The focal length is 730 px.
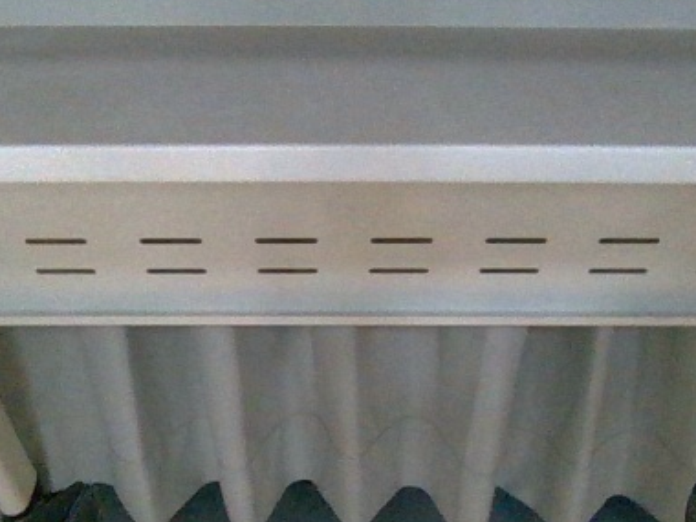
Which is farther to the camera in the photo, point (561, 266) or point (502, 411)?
point (502, 411)

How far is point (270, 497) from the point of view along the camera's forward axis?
2.582 ft

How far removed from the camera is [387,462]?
2.547ft

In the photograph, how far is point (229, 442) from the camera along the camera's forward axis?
0.703 metres

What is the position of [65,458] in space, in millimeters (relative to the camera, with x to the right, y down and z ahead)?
(-303, 212, 754)

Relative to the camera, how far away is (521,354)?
70.2cm

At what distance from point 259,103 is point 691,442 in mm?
557

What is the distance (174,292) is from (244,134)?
0.733ft

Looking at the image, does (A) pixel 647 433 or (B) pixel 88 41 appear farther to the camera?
(A) pixel 647 433

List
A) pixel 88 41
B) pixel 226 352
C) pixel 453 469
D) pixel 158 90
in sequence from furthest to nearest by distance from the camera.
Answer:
pixel 453 469, pixel 226 352, pixel 88 41, pixel 158 90

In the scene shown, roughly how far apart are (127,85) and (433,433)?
19.03 inches

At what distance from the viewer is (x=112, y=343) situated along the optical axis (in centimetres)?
66.2

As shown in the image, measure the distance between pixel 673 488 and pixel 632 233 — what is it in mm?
349

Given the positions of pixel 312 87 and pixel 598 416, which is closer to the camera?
pixel 312 87

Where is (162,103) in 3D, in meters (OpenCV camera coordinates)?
(-0.103, -0.087, 0.411)

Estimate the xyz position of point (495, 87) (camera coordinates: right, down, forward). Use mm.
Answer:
(87, -102, 447)

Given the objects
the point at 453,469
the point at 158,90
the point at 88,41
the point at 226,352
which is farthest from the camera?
the point at 453,469

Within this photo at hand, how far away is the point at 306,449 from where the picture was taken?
77.4 centimetres

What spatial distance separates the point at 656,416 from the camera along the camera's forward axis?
29.77 inches

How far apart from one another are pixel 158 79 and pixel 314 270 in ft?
0.582

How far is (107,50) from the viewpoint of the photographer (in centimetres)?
50.8

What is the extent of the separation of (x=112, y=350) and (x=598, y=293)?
425mm

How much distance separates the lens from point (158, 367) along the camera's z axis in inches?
28.33
